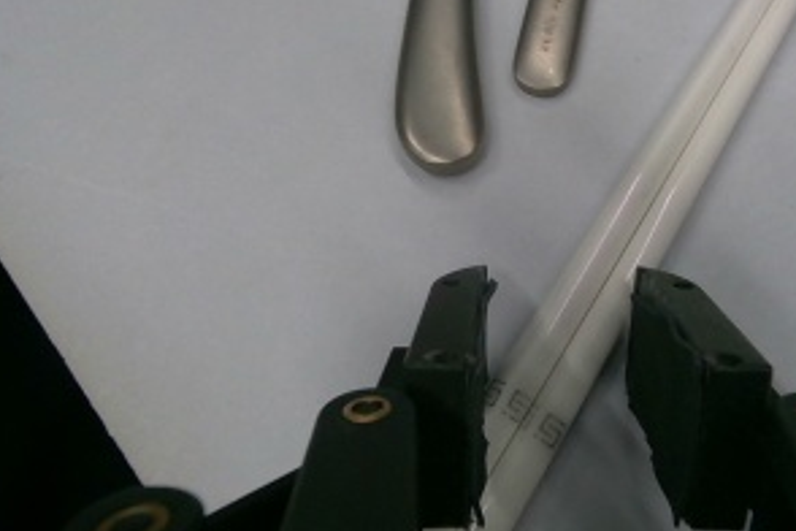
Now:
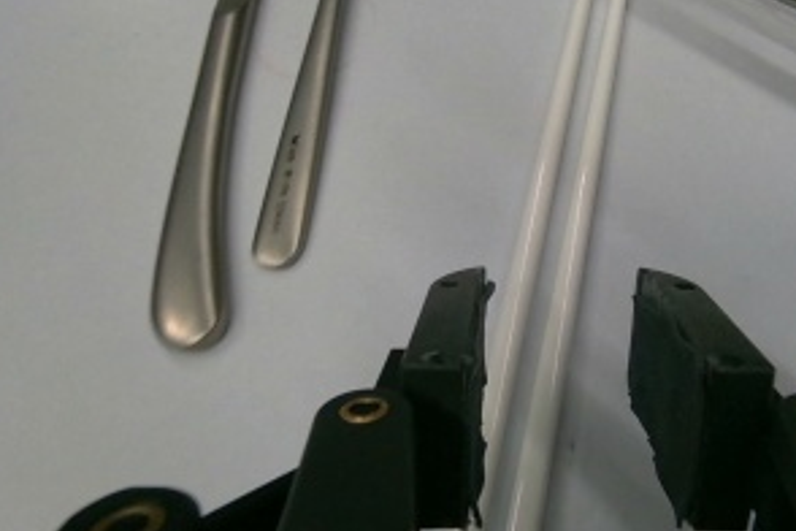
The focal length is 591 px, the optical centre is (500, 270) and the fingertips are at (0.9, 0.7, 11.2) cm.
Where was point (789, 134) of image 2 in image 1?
out of view
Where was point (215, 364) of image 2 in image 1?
[468, 193]
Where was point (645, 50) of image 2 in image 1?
out of view
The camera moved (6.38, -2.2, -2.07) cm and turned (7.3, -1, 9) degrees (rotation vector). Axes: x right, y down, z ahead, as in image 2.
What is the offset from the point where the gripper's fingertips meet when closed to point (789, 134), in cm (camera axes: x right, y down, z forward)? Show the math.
In image 1: out of view, so can't triangulate
Depth ≈ 15.4 cm
Right of the camera = (x − centre x) × depth / focal length = (789 − 500) × 15.4 / 591 = 7.5 cm
Down from the camera = (y − centre y) × depth / focal length = (134 − 270) × 15.4 / 591 = -3.5 cm
From the fingertips = (right, down, depth) − fingertips = (7.5, -3.5, 15.4) − (0.9, 0.7, 11.2) = (6.6, -4.2, 4.2) cm
Between the fingers? no
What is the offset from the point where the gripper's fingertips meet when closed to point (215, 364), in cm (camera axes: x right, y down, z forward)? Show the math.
In image 1: (468, 193)
Lens distortion: small
Corrected for the turn = (468, 193) rotated by (-7.3, 1, -9) degrees = (473, 274)
Disparity in x = 473 − 215 = 258 px
Pixels from centre = 473 − 500 = -27 px
Depth = (focal length × move right − pixels from centre × move ahead) / disparity = (591 × 6.38 − (-27) × (-2.07)) / 258 = (3770.58 − 55.89) / 258 = 3714.69 / 258 = 14.4 cm
Right of the camera = (x − centre x) × depth / focal length = (215 − 500) × 14.4 / 591 = -6.9 cm
Down from the camera = (y − centre y) × depth / focal length = (364 − 270) × 14.4 / 591 = 2.3 cm
From the fingertips = (right, down, depth) − fingertips = (-6.9, 2.3, 14.4) − (0.9, 0.7, 11.2) = (-7.8, 1.6, 3.2) cm
Between the fingers? no
